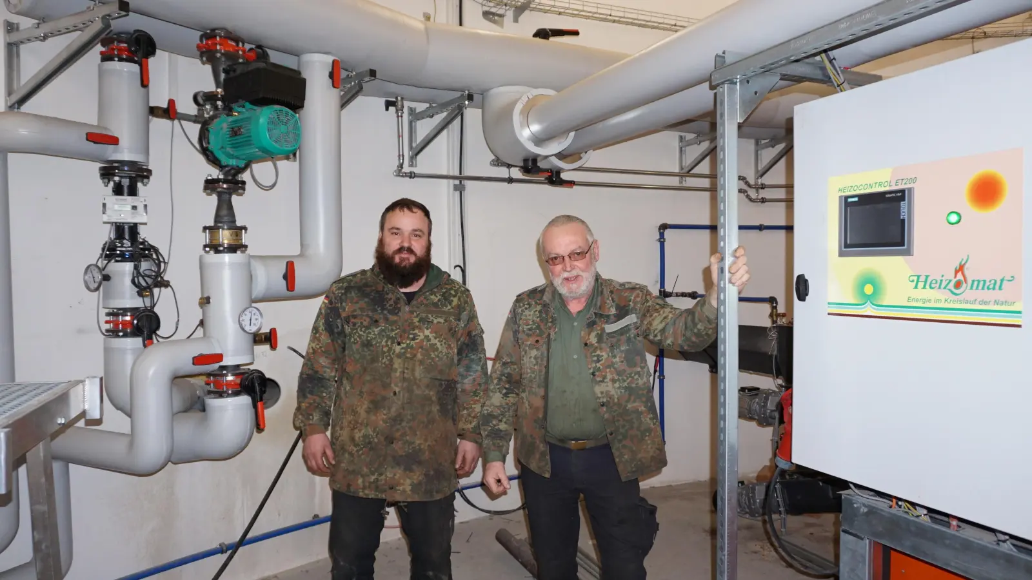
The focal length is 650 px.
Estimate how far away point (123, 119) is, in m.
2.19
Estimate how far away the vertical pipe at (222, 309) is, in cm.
220.3
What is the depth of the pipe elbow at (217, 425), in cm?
223.4
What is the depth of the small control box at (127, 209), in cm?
223.6
